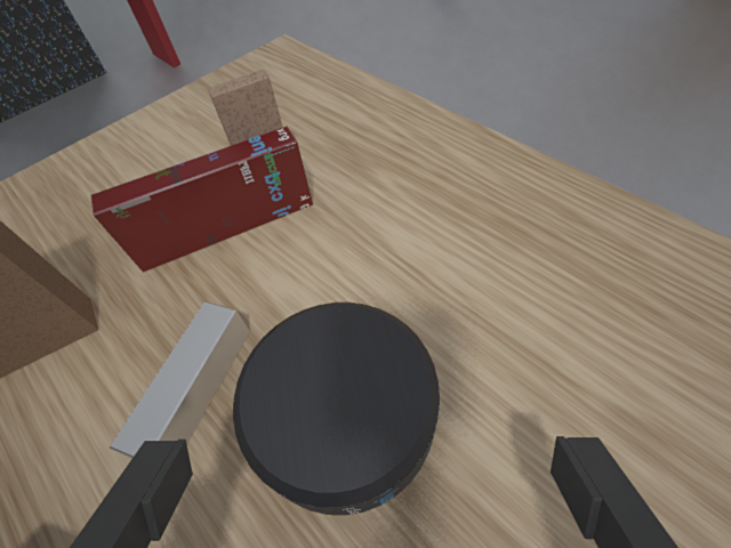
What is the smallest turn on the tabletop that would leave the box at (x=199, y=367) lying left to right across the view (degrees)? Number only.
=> 71
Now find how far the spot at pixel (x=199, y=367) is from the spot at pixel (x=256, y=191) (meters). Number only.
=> 0.11
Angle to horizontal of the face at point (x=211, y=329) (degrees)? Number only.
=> 0
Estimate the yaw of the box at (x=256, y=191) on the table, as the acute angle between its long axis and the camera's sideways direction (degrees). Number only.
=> 26
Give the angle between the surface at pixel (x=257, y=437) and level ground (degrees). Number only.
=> 0
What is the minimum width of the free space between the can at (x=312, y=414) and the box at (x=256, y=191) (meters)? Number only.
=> 0.09
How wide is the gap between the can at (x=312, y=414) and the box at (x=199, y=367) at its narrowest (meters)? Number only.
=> 0.02
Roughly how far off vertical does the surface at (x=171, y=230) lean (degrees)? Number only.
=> 0
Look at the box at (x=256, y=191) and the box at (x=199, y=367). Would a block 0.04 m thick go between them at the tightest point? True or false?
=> True
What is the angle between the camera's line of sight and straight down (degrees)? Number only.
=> 36
